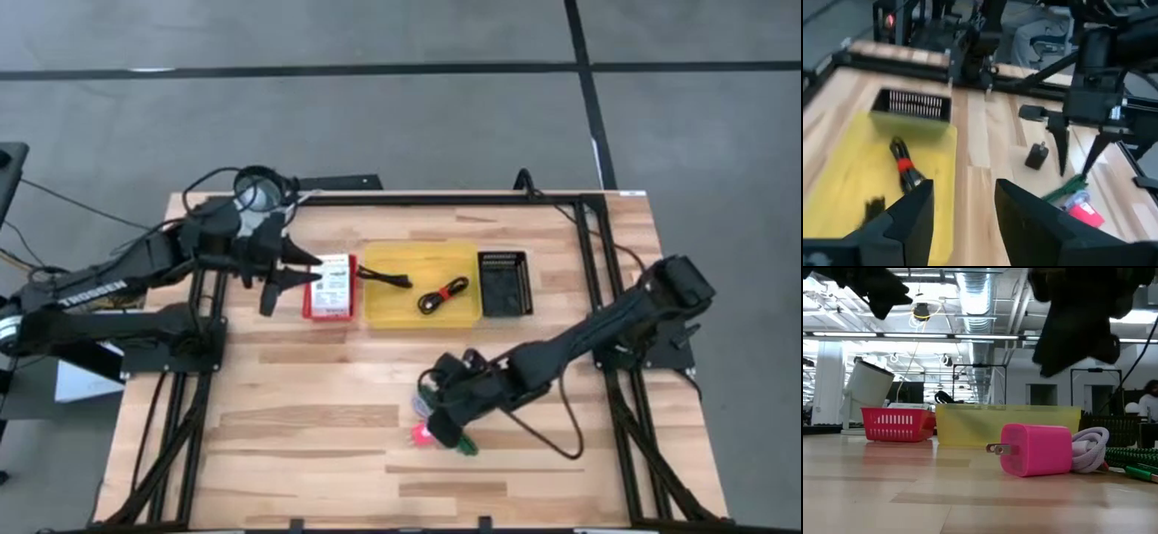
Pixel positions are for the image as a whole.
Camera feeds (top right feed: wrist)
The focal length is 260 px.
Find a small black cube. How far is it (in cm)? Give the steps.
Pixel: (1036, 156)
Endpoints: (1032, 166), (1044, 141)
Size in the image = √((1044 - 1032)² + (166 - 141)²) = 28 px
Real size ≈ 5.4 cm
Distance from the camera = focal length · real size / size in the image = 260 · 5.4 / 28 = 50.1 cm
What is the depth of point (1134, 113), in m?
0.728
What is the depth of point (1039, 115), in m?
0.385
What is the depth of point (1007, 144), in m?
0.557
